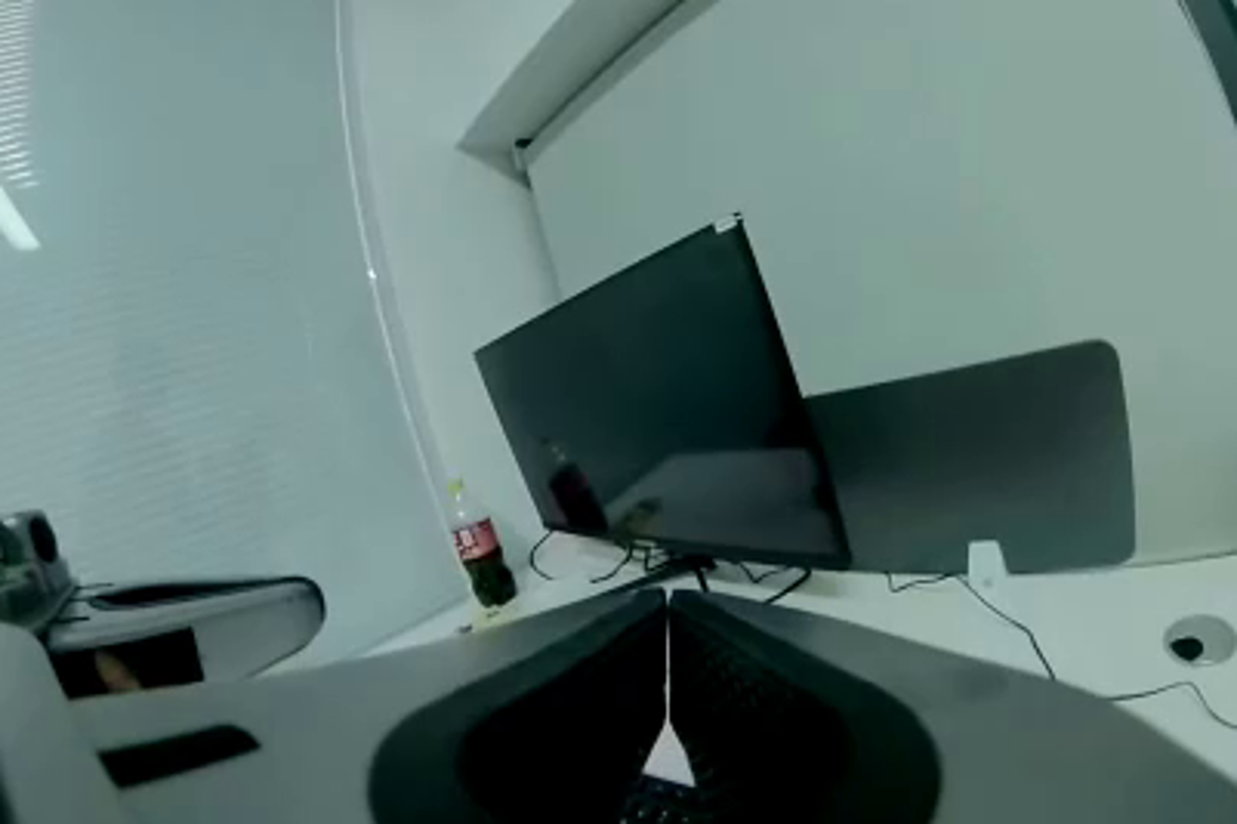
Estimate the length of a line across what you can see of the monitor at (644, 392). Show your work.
True size ≈ 36.6 cm
Edges: (606, 278), (698, 554)
Size in pixels = √((698 - 606)² + (554 - 278)²) = 291 px
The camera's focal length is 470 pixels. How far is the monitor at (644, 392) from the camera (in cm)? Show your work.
Distance = focal length × true size / size in pixels = 470 × 36.6 / 291 = 59.1 cm
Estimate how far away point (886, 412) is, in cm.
48.5
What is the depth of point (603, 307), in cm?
55.4
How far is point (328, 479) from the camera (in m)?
0.79
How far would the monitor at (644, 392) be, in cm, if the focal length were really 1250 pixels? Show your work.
Distance = focal length × true size / size in pixels = 1250 × 36.6 / 291 = 157.2 cm
